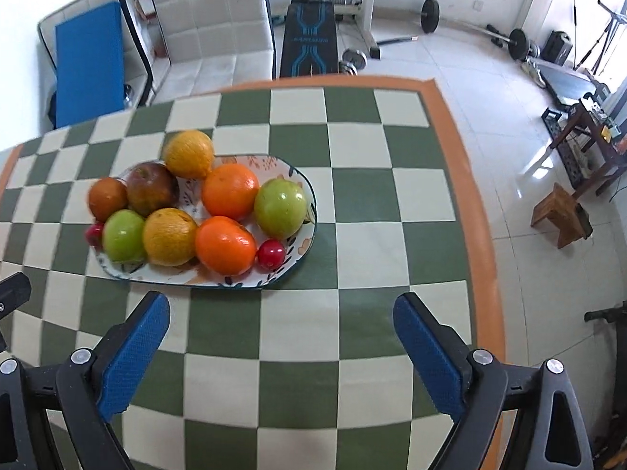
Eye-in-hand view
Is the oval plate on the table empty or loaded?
Loaded with fruit
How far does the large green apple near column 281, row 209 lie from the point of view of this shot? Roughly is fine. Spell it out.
eleven inches
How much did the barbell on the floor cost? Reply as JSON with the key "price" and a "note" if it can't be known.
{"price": null, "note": "The photo can't show what the barbell cost."}
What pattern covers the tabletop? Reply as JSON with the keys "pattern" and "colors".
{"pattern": "checkered", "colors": ["green", "white"]}
